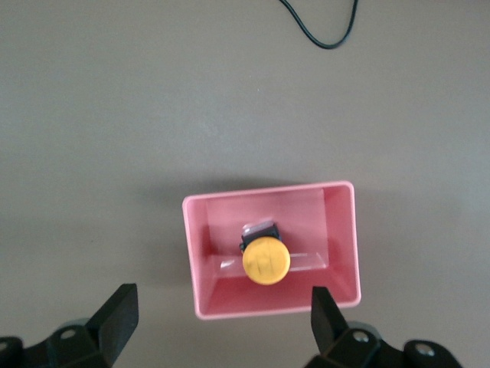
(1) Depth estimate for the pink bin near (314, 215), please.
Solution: Looks like 31.7cm.
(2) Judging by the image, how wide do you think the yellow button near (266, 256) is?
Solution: About 3.8cm, judging by the image.
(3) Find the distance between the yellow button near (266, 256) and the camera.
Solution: I'd say 23.8cm.
